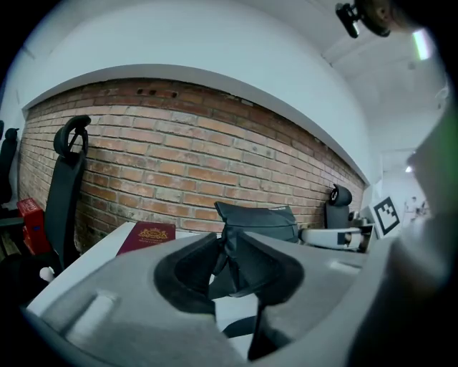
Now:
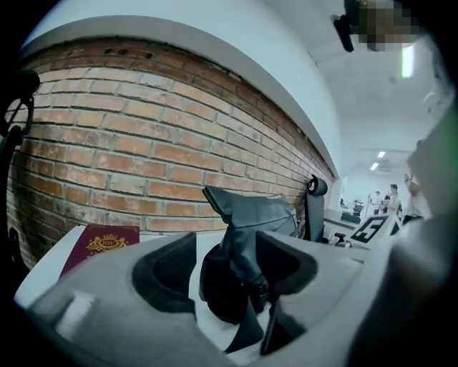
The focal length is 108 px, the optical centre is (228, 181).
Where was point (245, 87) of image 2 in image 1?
[257, 109]
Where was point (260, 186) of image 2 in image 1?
[274, 198]
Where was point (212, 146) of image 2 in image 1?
[230, 166]
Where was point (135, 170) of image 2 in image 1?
[174, 185]
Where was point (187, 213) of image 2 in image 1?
[211, 217]
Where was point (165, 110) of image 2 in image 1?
[193, 141]
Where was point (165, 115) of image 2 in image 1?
[194, 145]
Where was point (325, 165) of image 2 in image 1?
[353, 172]
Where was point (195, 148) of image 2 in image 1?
[217, 168]
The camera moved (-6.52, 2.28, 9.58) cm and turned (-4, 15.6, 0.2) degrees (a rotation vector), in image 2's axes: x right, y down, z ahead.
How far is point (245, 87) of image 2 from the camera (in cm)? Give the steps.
Same point in image 1: (257, 109)
Lens distortion: too large to triangulate
Depth by eye ≈ 41.4 cm
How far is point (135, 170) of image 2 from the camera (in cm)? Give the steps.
Same point in image 1: (174, 185)
Lens distortion: too large to triangulate
Depth by eye ≈ 25.9 cm
